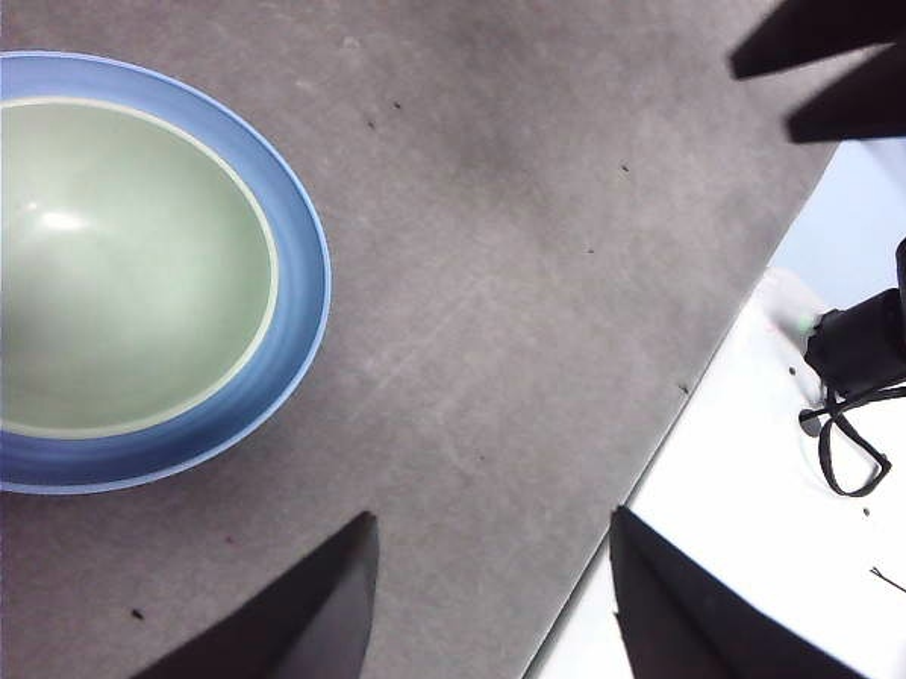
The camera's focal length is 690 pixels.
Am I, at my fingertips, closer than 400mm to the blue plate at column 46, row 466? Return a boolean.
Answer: True
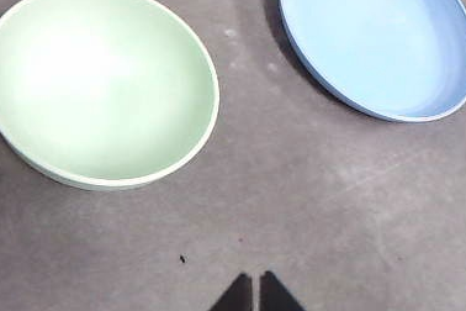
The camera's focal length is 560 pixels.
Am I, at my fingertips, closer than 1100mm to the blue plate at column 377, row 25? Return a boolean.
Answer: True
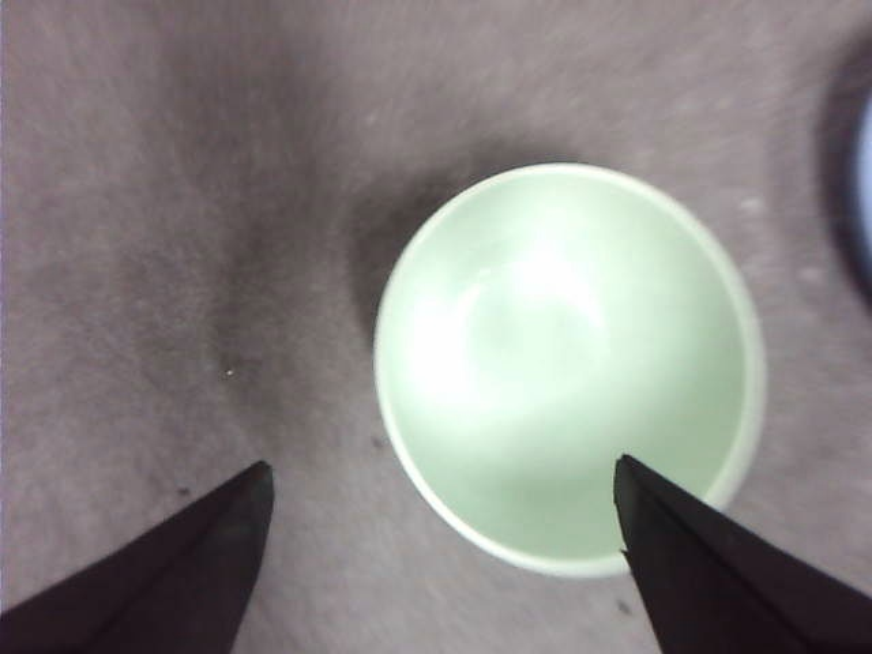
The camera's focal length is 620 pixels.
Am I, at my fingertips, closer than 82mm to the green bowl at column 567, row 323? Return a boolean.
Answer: False
